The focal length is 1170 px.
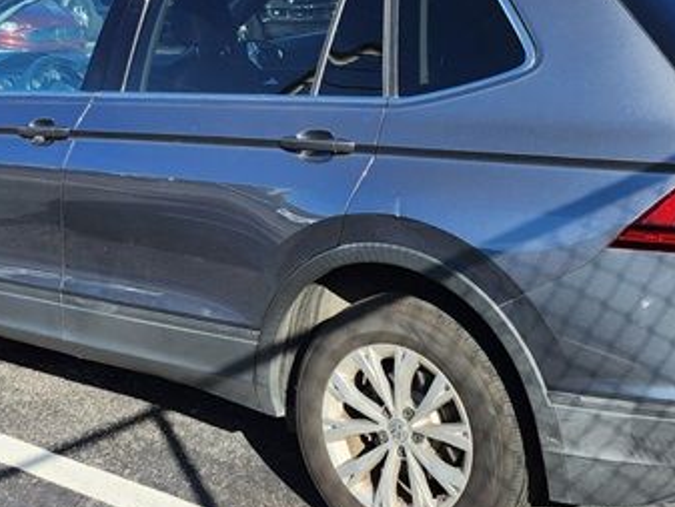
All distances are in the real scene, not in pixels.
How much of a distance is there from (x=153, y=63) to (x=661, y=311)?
1925 mm

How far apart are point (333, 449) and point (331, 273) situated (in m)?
0.53

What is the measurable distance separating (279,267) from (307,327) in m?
0.21

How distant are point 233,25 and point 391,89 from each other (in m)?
0.75

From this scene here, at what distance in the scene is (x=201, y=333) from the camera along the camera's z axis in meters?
3.73

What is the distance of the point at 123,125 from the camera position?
3.85 metres

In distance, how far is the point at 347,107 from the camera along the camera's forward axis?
133 inches

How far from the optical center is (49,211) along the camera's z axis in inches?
159

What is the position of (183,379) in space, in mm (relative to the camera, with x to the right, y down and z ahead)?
(-513, 419, 3887)

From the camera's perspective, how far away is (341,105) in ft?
11.2

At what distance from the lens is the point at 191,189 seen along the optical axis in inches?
143

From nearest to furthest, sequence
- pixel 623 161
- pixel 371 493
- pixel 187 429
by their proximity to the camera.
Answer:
pixel 623 161, pixel 371 493, pixel 187 429

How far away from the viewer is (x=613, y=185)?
9.53ft

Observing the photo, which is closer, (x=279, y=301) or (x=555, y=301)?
(x=555, y=301)

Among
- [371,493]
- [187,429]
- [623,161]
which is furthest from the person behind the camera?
[187,429]

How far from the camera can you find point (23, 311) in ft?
13.9

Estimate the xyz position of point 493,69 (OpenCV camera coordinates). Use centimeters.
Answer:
(43, -51, 320)

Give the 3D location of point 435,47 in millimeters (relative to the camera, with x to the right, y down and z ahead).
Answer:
(280, -589, 3314)

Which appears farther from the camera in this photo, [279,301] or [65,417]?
[65,417]

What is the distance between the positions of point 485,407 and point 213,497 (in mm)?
1107

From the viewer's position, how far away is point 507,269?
301cm

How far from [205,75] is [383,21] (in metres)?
0.69

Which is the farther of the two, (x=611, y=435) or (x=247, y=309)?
(x=247, y=309)
